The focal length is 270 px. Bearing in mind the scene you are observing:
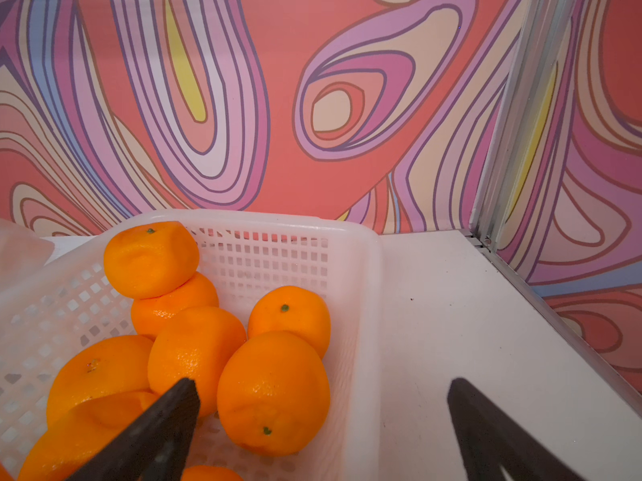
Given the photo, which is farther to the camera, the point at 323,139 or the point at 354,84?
the point at 323,139

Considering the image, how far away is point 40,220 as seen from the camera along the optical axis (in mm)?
459

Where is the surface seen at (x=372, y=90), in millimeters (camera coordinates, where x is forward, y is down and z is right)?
(383, -199, 73)

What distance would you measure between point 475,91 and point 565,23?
103 mm

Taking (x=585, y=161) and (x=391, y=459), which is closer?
(x=391, y=459)

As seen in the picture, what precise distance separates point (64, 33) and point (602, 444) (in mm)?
678

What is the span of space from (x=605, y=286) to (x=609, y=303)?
1.6cm

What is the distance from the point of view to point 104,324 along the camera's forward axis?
22.8 cm

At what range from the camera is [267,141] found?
41.3 centimetres

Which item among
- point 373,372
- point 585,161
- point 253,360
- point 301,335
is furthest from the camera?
point 585,161

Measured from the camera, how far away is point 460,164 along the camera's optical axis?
0.43 metres

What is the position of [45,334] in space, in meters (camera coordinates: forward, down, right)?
(0.188, 0.061, -0.192)

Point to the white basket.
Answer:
(366, 292)

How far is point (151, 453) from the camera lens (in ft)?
0.23

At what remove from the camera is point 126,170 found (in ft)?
1.41

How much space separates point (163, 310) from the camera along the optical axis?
8.57 inches

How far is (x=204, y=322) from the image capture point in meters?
0.20

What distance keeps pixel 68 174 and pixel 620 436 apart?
2.301 ft
